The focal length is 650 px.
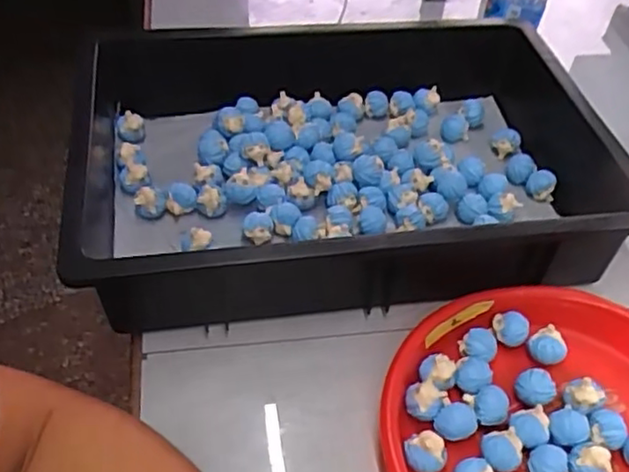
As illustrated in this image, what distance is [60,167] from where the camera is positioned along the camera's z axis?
163.0cm

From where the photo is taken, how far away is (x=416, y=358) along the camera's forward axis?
0.47 metres

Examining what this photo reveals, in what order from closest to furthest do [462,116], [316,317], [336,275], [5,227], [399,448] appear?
1. [399,448]
2. [336,275]
3. [316,317]
4. [462,116]
5. [5,227]

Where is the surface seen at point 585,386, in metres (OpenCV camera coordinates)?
(0.195, 0.108, 0.458)

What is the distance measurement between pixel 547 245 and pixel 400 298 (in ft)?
0.40

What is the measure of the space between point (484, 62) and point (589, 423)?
41.2cm

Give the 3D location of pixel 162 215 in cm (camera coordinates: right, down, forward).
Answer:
(-13.4, -1.8, 58.6)

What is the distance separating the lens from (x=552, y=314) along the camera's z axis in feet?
1.66

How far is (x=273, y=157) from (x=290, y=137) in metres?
0.03

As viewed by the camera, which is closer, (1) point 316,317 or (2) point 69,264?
(2) point 69,264

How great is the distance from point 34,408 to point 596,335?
399 mm

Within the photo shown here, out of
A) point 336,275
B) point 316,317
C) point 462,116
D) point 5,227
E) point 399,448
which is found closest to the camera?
point 399,448

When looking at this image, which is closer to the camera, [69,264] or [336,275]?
[69,264]

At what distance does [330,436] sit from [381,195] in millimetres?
234

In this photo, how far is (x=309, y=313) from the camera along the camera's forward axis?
1.726 ft

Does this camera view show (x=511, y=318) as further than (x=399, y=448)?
Yes

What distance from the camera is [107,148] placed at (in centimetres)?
62.4

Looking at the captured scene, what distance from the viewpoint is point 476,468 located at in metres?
0.41

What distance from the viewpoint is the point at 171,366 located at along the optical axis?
49.2 centimetres

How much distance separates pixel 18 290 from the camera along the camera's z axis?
1450 mm

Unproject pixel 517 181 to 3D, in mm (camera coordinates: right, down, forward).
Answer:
(197, -52, 634)

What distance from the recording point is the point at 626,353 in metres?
0.48
